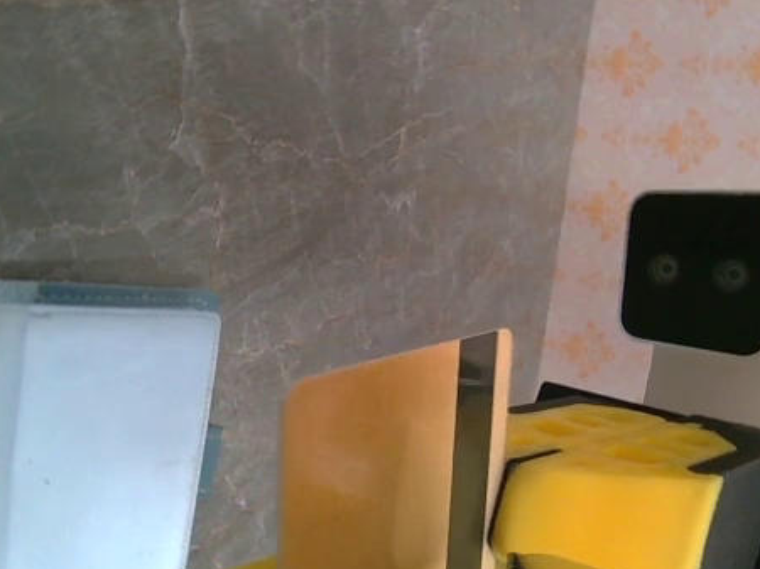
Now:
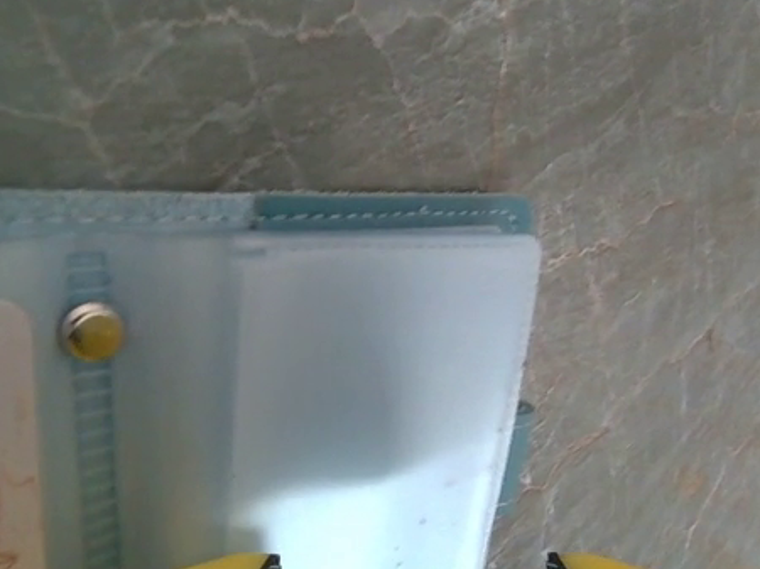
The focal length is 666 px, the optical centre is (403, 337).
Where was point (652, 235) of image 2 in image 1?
[324, 337]
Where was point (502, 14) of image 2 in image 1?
[216, 214]
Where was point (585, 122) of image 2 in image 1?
[271, 270]
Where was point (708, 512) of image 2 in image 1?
hidden
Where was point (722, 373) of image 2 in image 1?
hidden
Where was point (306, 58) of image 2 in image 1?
[104, 243]
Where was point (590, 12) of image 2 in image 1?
[271, 209]
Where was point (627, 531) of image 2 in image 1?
hidden
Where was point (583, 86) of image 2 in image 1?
[269, 250]
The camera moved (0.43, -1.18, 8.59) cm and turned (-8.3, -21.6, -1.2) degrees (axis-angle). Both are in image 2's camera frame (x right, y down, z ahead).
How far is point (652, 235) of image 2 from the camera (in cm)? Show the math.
In image 1: (324, 337)
Lens distortion: small
Corrected for the turn = (324, 337) rotated by (8.3, 21.6, 1.2) degrees = (581, 238)
Parallax in x = 581 - 652 = -71 px
Pixels from centre = 581 - 403 = 178 px
Depth = (focal length · move right - pixels from centre · move ahead) / parallax = (666 · 0.43 - 178 · 8.59) / (-71) = (286.38 - 1529.02) / (-71) = -1242.64 / (-71) = 17.5 cm
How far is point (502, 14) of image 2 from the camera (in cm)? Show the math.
In image 1: (216, 214)
Lens distortion: small
Corrected for the turn = (216, 214) rotated by (8.3, 21.6, 1.2) degrees = (474, 114)
Parallax in y = 114 - 14 = 100 px
Pixels from centre = 114 - 337 = -223 px
Depth = (focal length · move down - pixels from centre · move ahead) / parallax = (666 · (-1.18) - (-223) · 8.59) / 100 = (-785.88 - (-1915.57)) / 100 = 1129.69 / 100 = 11.3 cm
